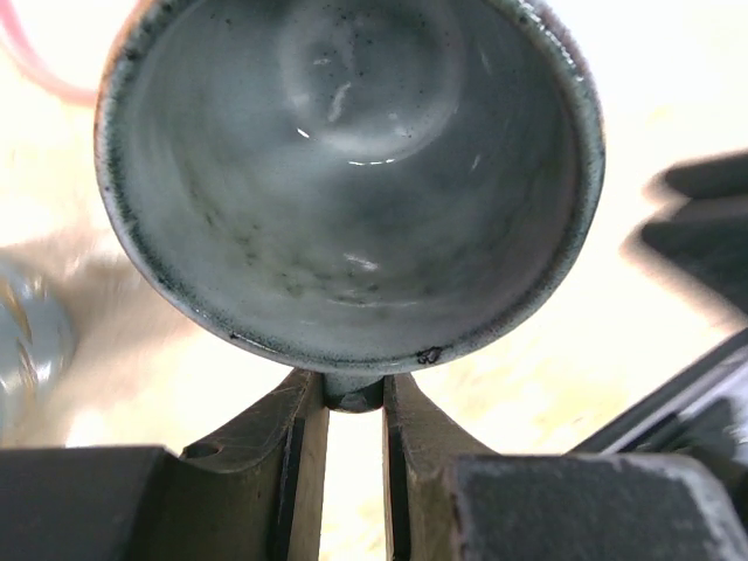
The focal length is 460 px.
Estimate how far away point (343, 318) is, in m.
0.105
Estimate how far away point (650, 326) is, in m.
0.401
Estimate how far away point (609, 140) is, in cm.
35.6
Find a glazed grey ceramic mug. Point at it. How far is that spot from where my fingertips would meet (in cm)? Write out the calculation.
Where the fingertips would meet: pixel (356, 359), depth: about 14.8 cm
Glazed grey ceramic mug: pixel (354, 184), depth: about 11.6 cm
Forward = object depth - fingertip depth = 11.6 - 14.8 = -3.2 cm
Right of the fingertips: about 0.1 cm
Down from the fingertips: about -5.0 cm
Total distance = sqrt(forward^2 + right^2 + down^2) = sqrt((-3.2)^2 + 0.1^2 + (-5.0)^2) = 5.9 cm
